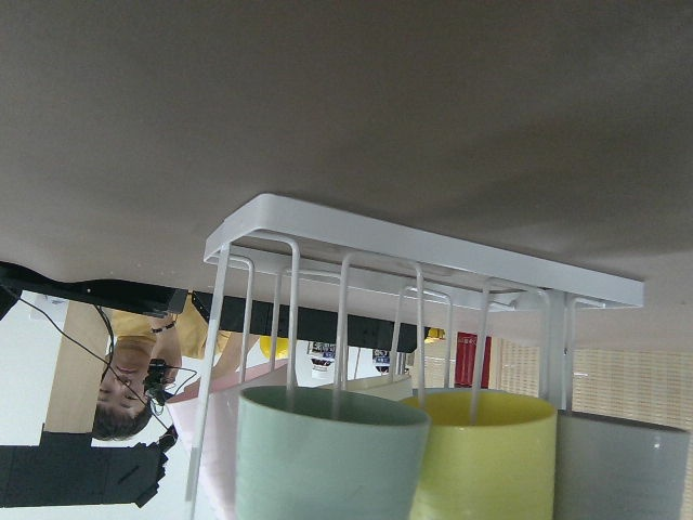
Point to a green cup, then give the depth in centimetres. Answer in JSON.
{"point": [326, 455], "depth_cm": 16}
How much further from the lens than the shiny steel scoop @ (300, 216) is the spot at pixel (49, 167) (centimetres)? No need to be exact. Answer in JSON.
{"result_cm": null}
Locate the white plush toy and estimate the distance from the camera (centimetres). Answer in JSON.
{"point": null, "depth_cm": null}
